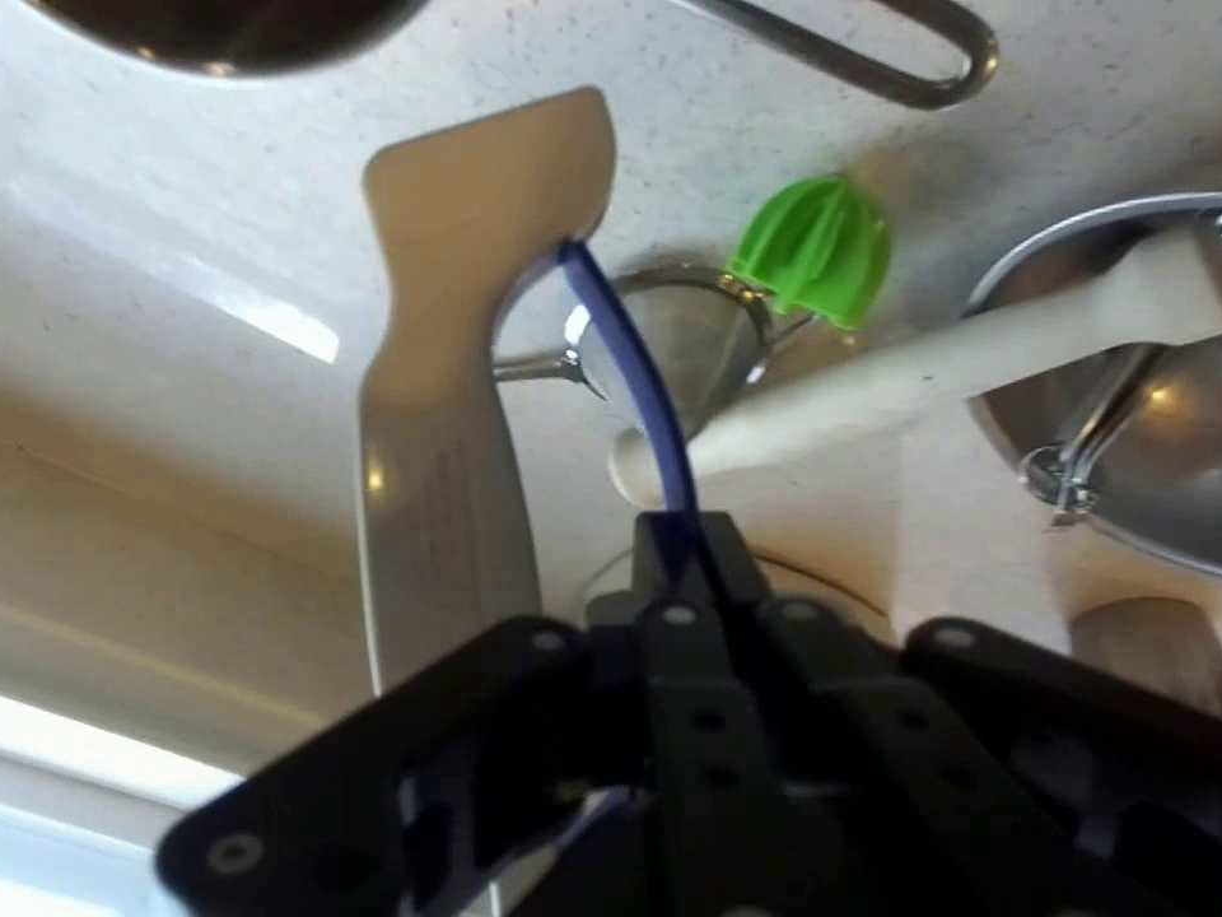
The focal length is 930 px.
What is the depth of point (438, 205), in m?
0.171
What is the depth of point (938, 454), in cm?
50.3
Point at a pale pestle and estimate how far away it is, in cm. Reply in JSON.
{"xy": [948, 363], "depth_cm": 37.3}
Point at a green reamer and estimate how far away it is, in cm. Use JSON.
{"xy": [817, 248], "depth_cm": 35.8}
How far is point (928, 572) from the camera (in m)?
0.588
